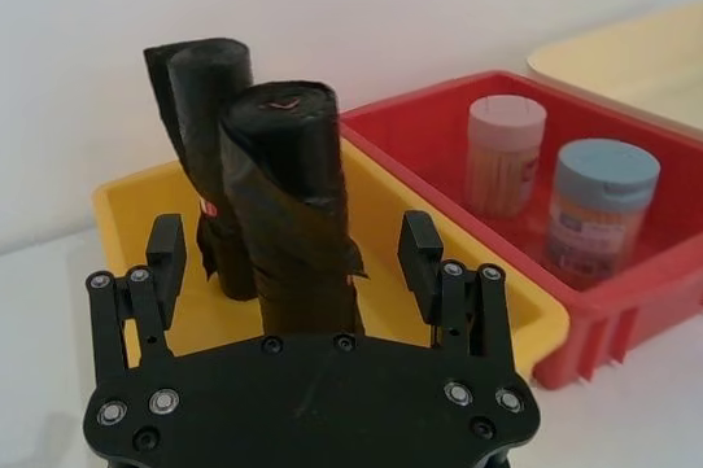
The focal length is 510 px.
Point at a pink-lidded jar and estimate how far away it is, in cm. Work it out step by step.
Position in the image: (505, 128)
Edge pixels: (501, 217), (508, 94)
Span in the image = sqrt((508 - 501)^2 + (217 - 94)^2) = 123 px
Physical span: about 9.0 cm
Depth = focal length * physical span / span in the image = 510 * 9.0 / 123 = 37.3 cm
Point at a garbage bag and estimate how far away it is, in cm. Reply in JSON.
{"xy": [280, 128], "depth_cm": 18.0}
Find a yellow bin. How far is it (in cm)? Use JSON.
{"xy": [208, 319], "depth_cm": 31.6}
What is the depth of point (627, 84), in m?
0.555
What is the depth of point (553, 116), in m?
0.399
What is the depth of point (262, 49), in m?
0.423
